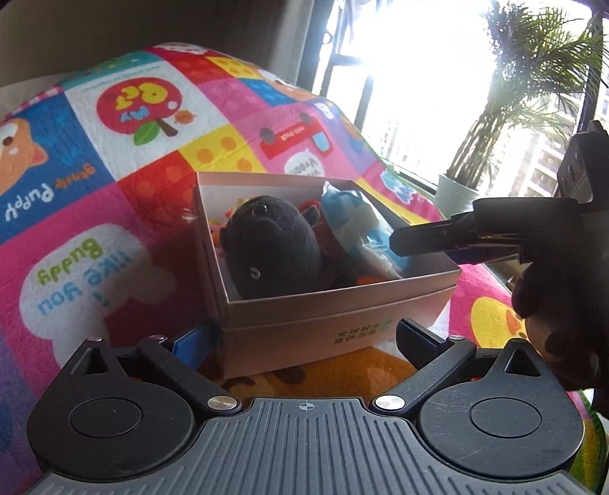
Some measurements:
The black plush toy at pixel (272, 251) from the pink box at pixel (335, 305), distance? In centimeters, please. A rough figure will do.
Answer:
5 centimeters
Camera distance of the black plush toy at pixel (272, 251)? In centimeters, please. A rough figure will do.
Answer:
18 centimeters
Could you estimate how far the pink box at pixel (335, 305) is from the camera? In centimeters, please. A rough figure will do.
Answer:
16 centimeters
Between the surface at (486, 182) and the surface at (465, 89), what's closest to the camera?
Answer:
The surface at (486, 182)
